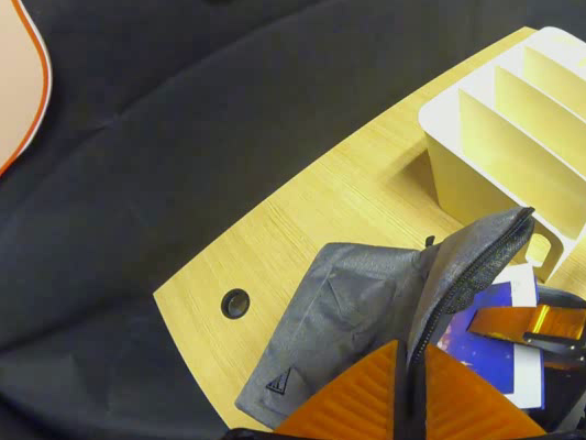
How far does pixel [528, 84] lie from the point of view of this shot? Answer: 357 mm
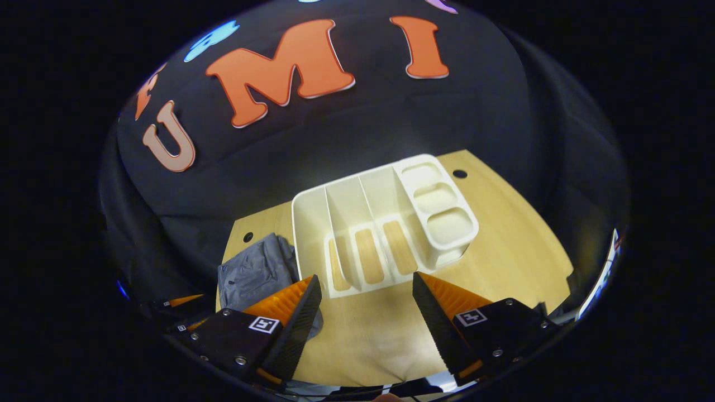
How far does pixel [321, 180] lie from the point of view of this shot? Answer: 641 mm
